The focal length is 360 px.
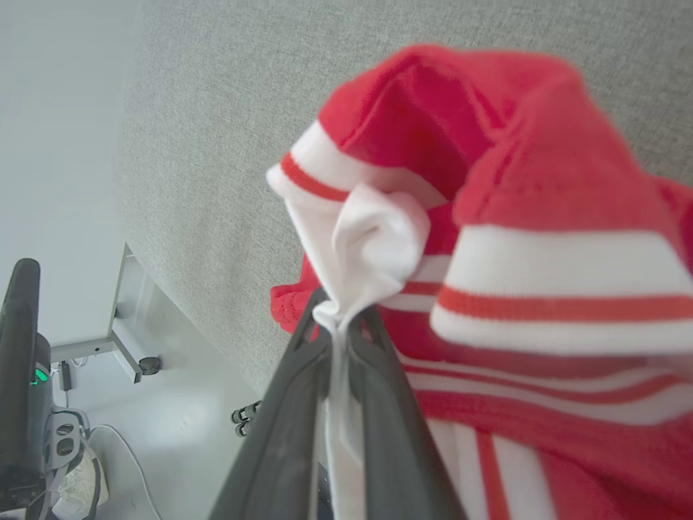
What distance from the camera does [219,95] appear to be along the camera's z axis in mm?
252

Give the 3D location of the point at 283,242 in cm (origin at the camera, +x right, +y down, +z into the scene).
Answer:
(-4.0, -1.1, 22.1)

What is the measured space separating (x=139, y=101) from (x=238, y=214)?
20.1 centimetres

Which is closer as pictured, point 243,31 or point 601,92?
point 601,92

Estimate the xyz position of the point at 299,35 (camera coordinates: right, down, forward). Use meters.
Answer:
(-0.027, -0.126, 0.197)

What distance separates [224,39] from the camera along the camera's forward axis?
0.244 meters

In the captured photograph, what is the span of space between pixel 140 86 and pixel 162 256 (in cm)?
17.0

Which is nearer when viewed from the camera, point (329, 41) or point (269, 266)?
point (329, 41)

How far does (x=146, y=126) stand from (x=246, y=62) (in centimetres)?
16.5

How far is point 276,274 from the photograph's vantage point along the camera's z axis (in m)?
0.229

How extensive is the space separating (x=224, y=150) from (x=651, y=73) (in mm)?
237

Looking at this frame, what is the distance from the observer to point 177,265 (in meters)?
0.318

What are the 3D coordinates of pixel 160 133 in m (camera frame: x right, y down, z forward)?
(-0.167, -0.113, 0.317)

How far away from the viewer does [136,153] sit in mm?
350

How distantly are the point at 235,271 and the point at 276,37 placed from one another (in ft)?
0.512

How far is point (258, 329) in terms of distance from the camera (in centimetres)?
24.7

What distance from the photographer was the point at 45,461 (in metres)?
0.189

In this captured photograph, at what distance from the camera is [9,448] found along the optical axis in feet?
0.536

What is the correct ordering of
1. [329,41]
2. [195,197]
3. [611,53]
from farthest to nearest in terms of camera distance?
[195,197] → [329,41] → [611,53]

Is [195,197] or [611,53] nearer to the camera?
[611,53]

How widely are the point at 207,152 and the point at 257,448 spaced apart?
0.840 feet

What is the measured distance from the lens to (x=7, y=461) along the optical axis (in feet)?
0.528

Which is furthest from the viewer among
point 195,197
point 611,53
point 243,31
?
point 195,197
